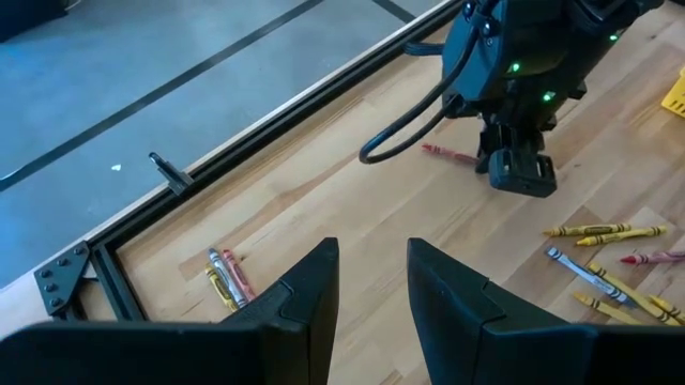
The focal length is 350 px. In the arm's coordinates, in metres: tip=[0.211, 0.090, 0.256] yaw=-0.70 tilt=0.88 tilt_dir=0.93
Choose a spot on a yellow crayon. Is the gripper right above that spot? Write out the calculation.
Yellow crayon: pixel (657, 230)
Going straight down, the gripper lands at: (377, 351)
Error right in the image ≈ 0.303 m
Error up in the image ≈ 0.113 m
Image right, in the arm's axes = (cos(yaw), sin(yaw)) = (cos(-0.70), sin(-0.70)) = (0.765, -0.644)
Image up, in the arm's axes = (-sin(yaw), cos(yaw)) = (0.644, 0.765)
Move = error right · image right + error up · image up = 0.303 · (0.765, -0.644) + 0.113 · (0.644, 0.765) = (0.305, -0.109) m
Target = tip + move = (0.211, 0.090) + (0.305, -0.109) = (0.516, -0.019) m
Distance to move = √(0.305² + (-0.109)²) = 0.324 m
Lined up (within 0.02 m)? 0.324 ≥ 0.02, so no
